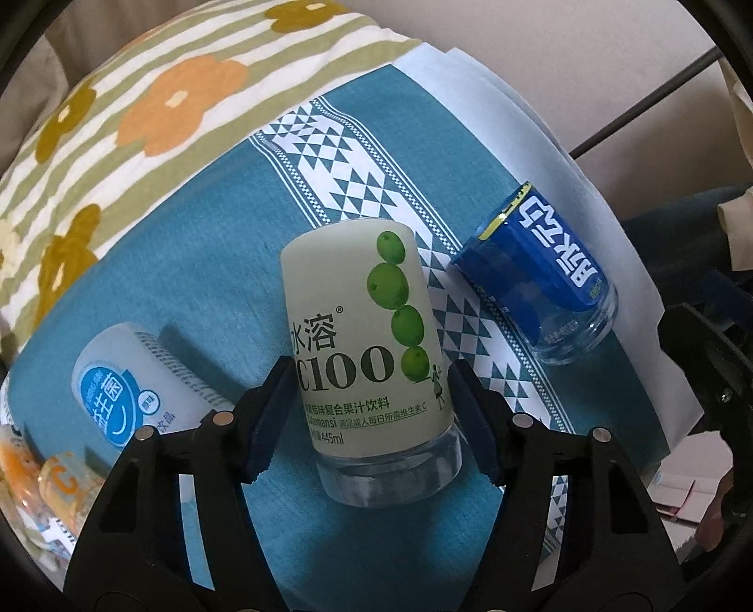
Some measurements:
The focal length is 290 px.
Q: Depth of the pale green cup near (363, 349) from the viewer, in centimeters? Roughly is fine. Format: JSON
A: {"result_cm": 9}
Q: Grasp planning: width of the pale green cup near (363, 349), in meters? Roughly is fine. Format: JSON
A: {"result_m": 0.05}
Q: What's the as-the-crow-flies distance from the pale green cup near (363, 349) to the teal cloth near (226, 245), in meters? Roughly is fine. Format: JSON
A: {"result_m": 0.11}
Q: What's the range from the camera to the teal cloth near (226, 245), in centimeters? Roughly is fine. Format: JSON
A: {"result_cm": 16}
